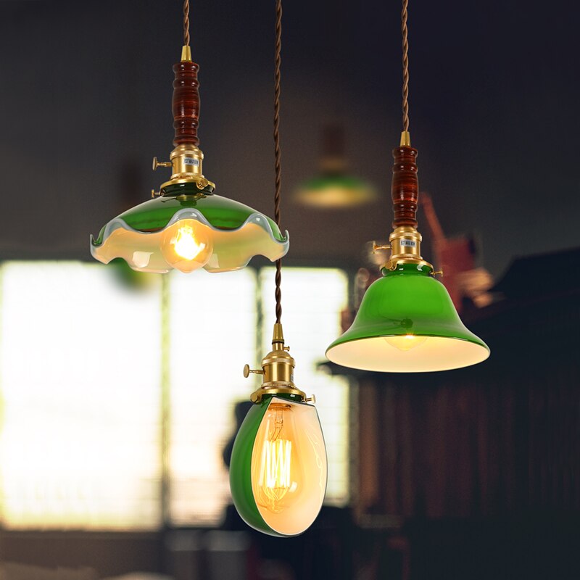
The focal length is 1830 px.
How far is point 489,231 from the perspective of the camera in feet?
27.6

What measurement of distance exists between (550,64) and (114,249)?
16.4ft

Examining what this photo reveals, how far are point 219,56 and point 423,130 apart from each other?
1035 mm

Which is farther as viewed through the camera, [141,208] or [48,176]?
[48,176]

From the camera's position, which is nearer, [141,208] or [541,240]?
[141,208]

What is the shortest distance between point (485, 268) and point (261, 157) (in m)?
1.18

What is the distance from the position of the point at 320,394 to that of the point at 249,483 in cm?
429

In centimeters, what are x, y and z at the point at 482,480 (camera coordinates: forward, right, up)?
(810, 85, -84)

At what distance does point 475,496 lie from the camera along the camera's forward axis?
26.5 ft

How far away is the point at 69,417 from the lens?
8.18 metres

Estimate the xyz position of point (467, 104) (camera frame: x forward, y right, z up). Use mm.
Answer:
(8651, 836, 874)

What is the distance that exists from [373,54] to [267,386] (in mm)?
4814

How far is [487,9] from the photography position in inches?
346

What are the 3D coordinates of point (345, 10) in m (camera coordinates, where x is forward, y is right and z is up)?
(8.77, 0.27, 1.34)

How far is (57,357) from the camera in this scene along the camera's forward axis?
27.0 feet

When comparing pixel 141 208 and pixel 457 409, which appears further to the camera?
pixel 457 409

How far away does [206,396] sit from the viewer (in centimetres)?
817

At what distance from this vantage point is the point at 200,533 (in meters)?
8.01

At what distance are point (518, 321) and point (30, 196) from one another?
92.1 inches

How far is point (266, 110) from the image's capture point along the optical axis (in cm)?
868

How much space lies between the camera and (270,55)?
8.71 meters
